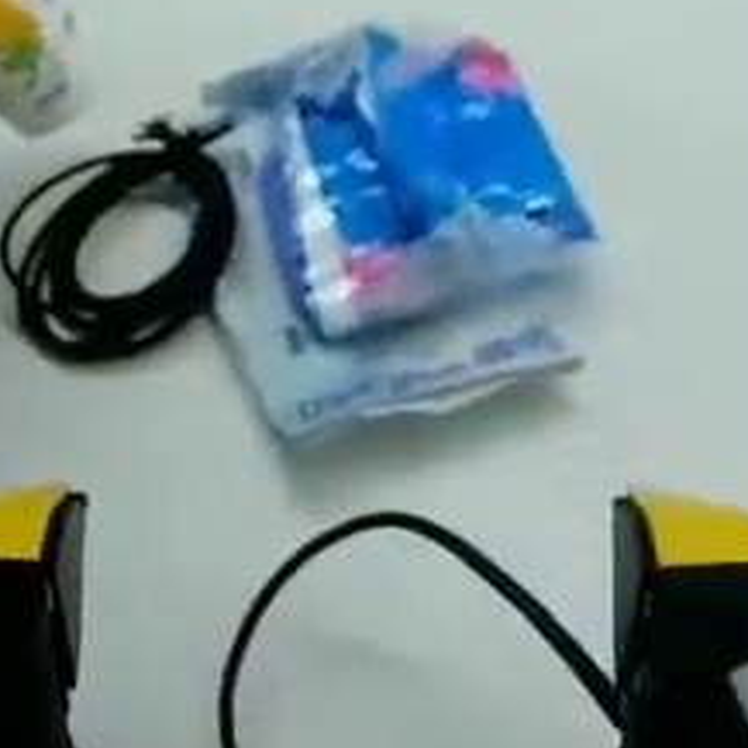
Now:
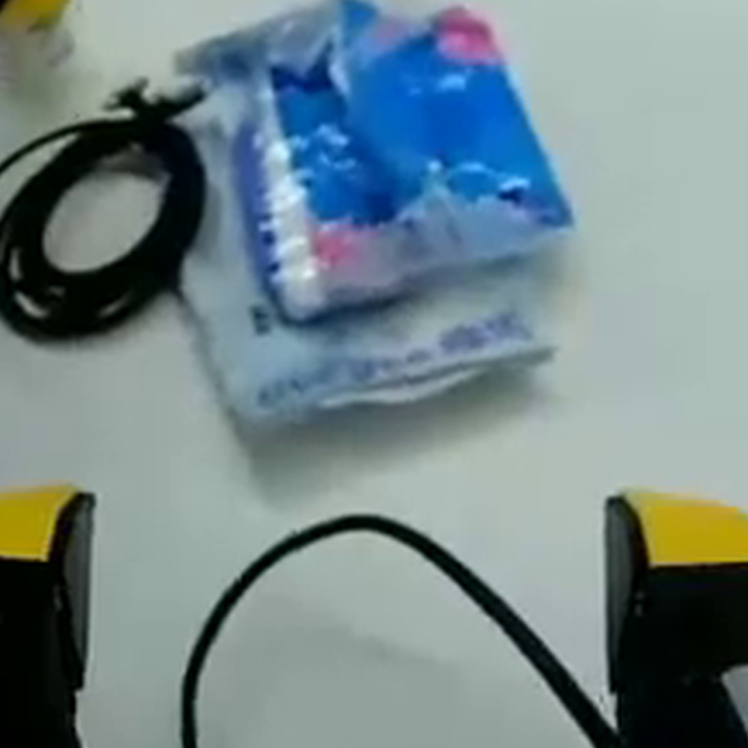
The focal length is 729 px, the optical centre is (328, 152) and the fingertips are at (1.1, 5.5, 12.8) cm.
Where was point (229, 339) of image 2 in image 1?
[264, 358]
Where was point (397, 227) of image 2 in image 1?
[428, 247]
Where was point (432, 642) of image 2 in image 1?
[461, 650]
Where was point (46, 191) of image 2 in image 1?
[76, 219]
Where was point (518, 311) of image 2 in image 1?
[548, 324]
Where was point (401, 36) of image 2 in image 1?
[423, 66]
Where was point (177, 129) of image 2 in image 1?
[207, 158]
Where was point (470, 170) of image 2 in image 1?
[495, 192]
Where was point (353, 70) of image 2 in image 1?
[379, 99]
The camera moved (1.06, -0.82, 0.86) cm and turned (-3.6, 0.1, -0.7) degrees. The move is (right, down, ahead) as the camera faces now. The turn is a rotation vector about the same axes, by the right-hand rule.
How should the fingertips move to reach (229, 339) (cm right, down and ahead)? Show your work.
In image 1: (264, 358)
Lens distortion: small
Without the rotation = (264, 358) rotated by (3.6, -0.1, 0.7) degrees = (262, 309)
Shift in x = 262 − 229 = 33 px
Pixels from centre = 262 − 328 = -66 px
Depth = (focal length × move right − pixels from centre × move ahead) ÷ shift = (729 × 1.06 − (-66) × 0.86) ÷ 33 = (772.74 − (-56.76)) ÷ 33 = 829.5 ÷ 33 = 25.1 cm
Right of the camera ≈ -3.5 cm
Down from the camera ≈ 6.7 cm
Offset = (right, down, depth) − fingertips = (-3.5, 6.7, 25.1) − (1.1, 5.5, 12.8) = (-4.6, 1.2, 12.3) cm
Between the fingers? no
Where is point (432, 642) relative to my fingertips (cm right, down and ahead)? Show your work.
In image 1: (461, 650)
Lens distortion: large, but it mostly cancels out here
Without the rotation = (461, 650) rotated by (3.6, -0.1, 0.7) degrees = (449, 587)
Shift in y = 587 − 642 = -55 px
Pixels from centre = 587 − 152 = 435 px
Depth = (focal length × move down − pixels from centre × move ahead) ÷ shift = (729 × (-0.82) − 435 × 0.86) ÷ (-55) = (-597.78 − 374.1) ÷ (-55) = -971.88 ÷ (-55) = 17.7 cm
Right of the camera ≈ 3.0 cm
Down from the camera ≈ 14.4 cm
Offset = (right, down, depth) − fingertips = (3.0, 14.4, 17.7) − (1.1, 5.5, 12.8) = (1.9, 8.9, 4.9) cm
Between the fingers? no
